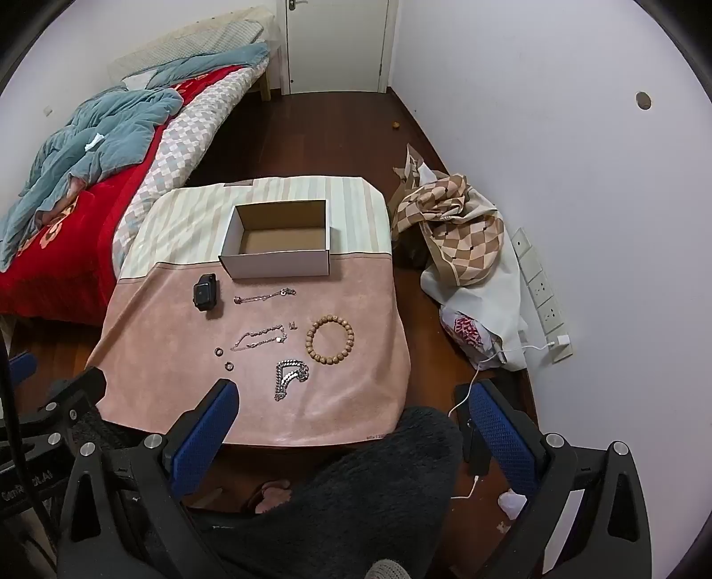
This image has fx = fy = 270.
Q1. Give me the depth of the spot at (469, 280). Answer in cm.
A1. 79.5

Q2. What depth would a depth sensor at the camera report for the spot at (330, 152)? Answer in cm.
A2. 140.9

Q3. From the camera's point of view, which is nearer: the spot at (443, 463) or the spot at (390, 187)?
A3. spot at (443, 463)

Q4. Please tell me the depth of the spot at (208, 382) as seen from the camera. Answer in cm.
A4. 37.2

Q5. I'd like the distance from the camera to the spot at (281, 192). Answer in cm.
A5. 56.8

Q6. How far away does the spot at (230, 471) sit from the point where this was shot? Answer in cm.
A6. 65.9

